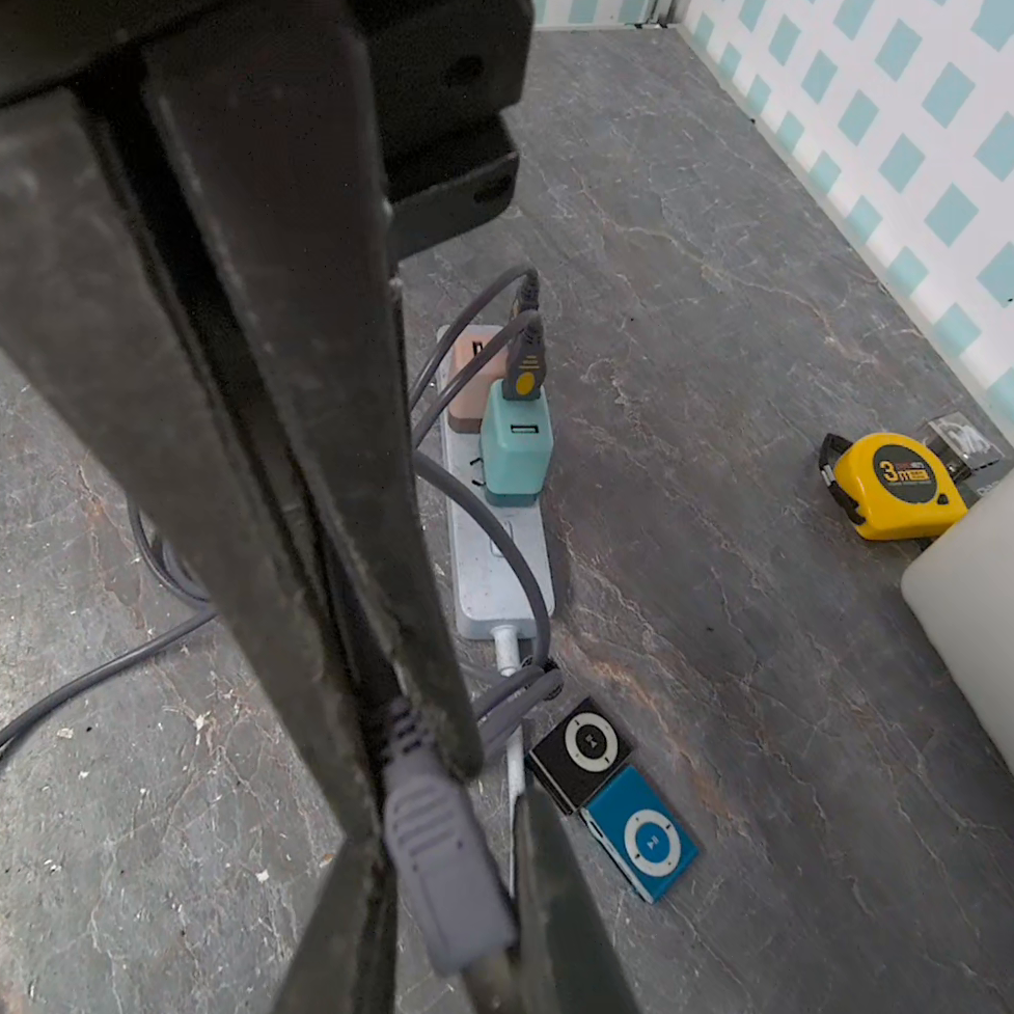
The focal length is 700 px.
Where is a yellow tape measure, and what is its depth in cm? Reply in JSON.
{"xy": [897, 486], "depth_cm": 37.3}
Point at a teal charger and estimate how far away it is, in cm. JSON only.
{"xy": [518, 449], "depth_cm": 31.0}
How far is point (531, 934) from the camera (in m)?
0.074
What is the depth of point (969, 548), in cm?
31.4
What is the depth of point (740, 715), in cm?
32.4
